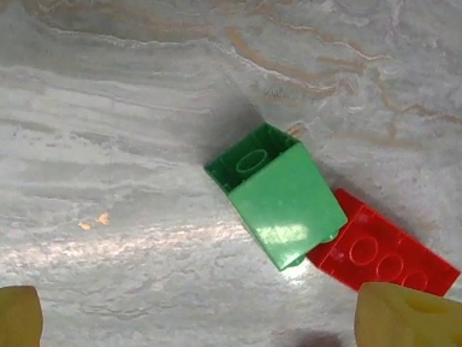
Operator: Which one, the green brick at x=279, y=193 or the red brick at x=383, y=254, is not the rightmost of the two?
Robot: the green brick
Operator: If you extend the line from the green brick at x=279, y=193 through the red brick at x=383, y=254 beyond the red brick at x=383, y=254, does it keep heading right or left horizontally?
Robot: right
